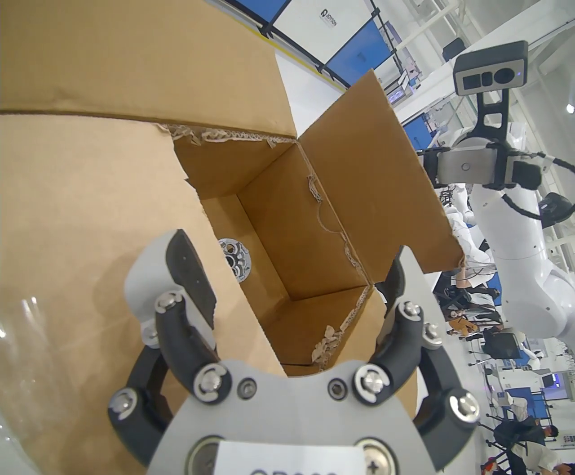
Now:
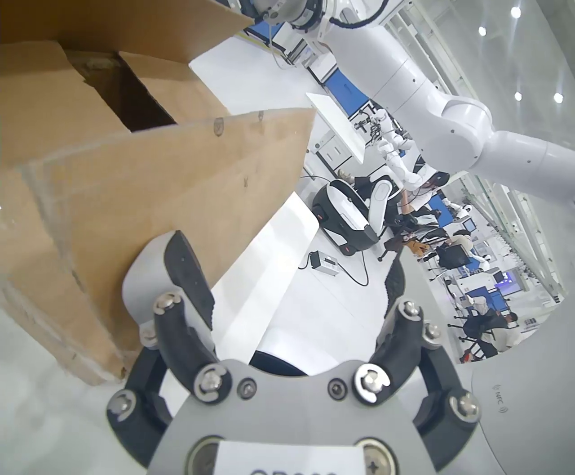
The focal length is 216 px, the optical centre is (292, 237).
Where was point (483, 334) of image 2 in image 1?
[515, 445]
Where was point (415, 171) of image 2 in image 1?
[482, 249]
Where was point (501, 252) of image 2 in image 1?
[554, 349]
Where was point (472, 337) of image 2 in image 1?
[502, 444]
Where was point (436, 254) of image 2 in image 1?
[482, 337]
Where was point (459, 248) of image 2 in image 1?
[510, 337]
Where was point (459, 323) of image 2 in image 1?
[490, 424]
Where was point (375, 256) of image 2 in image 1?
hidden
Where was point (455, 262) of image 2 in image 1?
[502, 353]
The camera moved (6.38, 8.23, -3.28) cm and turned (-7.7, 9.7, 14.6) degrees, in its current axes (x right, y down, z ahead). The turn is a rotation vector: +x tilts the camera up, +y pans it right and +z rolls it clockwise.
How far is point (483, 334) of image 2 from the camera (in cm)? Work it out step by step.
Same point in image 1: (515, 445)
Lens distortion: too large to triangulate
Depth ≈ 329.0 cm
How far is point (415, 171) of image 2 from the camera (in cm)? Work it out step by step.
Same point in image 1: (482, 249)
Lens distortion: too large to triangulate
Depth ≈ 157.2 cm
